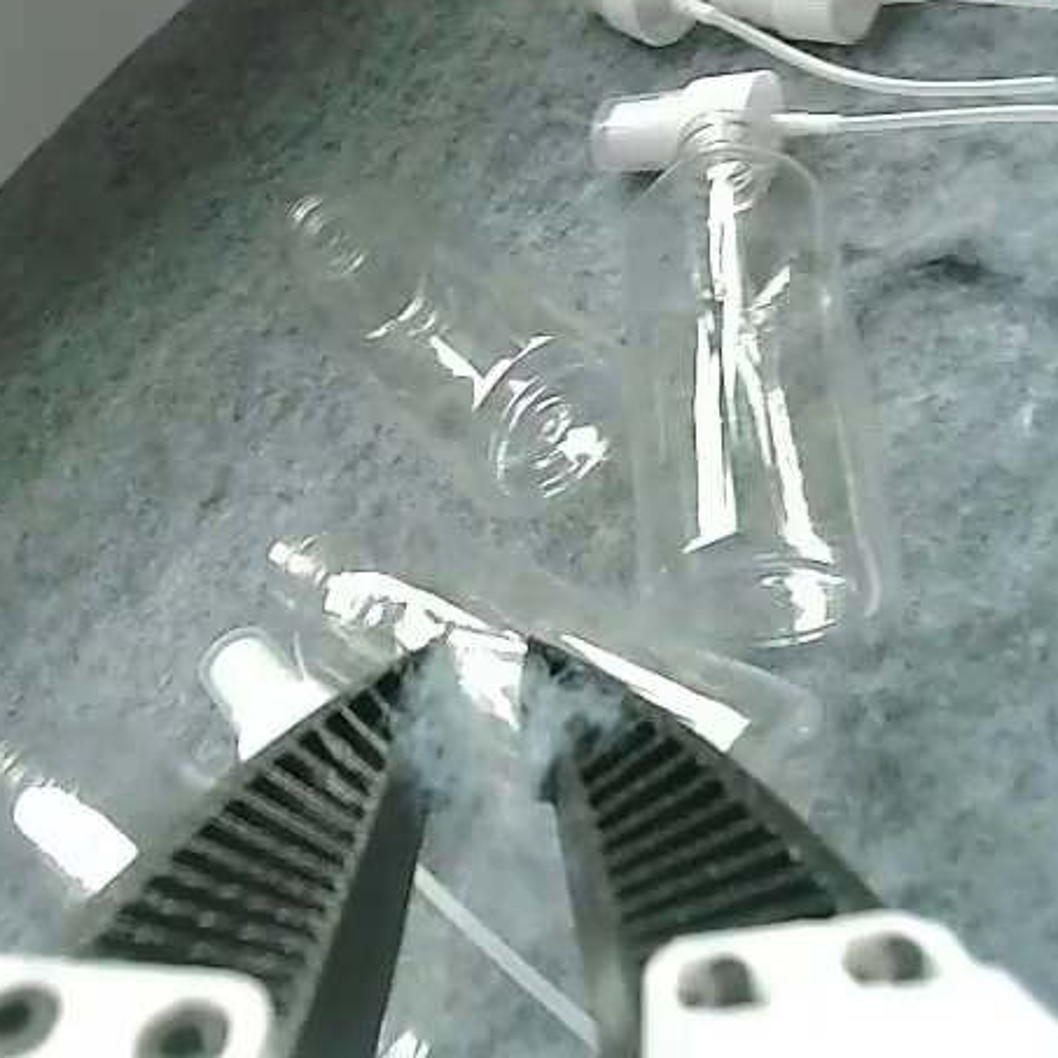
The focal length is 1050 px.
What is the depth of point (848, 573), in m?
0.190
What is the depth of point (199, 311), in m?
0.322
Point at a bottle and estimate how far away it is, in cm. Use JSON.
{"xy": [760, 510], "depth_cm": 20.4}
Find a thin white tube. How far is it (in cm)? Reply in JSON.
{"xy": [900, 87], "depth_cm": 23.9}
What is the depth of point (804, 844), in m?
0.093
